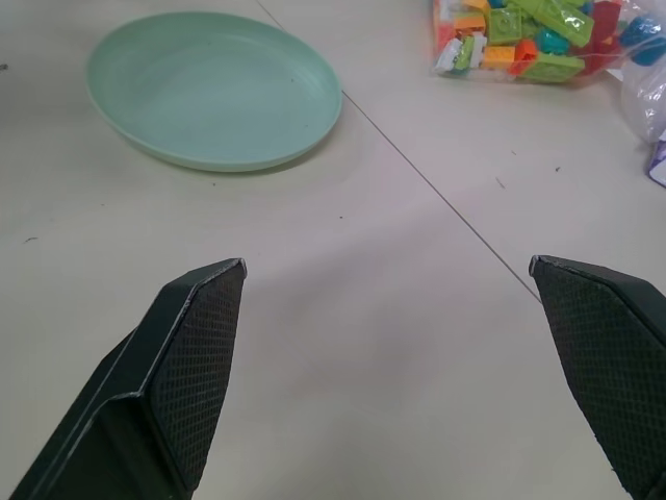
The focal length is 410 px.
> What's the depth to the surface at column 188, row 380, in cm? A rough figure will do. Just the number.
7
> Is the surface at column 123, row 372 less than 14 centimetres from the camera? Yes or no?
Yes.
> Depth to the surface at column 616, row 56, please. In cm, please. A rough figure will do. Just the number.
46
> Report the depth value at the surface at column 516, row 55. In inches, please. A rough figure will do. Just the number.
17
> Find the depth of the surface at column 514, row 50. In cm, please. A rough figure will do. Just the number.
43
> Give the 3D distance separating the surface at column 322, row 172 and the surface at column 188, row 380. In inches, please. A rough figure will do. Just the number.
11
